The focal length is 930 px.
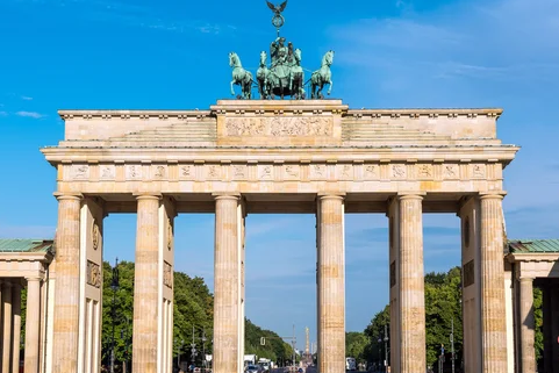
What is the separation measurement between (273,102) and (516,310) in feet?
68.4

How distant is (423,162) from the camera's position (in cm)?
5938

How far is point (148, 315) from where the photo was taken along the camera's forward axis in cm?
5856

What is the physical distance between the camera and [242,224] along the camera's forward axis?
204ft

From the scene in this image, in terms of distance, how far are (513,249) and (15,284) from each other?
115 ft

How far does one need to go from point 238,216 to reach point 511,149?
1790cm

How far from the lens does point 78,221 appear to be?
59.7 meters

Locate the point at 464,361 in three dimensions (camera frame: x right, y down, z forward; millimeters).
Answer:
(12735, 12093, 63819)

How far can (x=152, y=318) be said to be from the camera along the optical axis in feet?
193

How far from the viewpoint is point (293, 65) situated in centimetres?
6299

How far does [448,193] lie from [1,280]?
30940 millimetres

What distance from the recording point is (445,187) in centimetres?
5941

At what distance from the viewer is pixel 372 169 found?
59630mm

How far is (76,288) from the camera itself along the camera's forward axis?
58.9 meters

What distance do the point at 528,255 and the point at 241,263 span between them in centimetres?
1863

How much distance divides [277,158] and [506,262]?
16.4 m

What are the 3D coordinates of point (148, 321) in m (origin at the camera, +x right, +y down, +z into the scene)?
(-8.30, 8.52, 58.46)

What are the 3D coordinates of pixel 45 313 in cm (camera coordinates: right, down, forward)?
(-1547, 839, 6123)
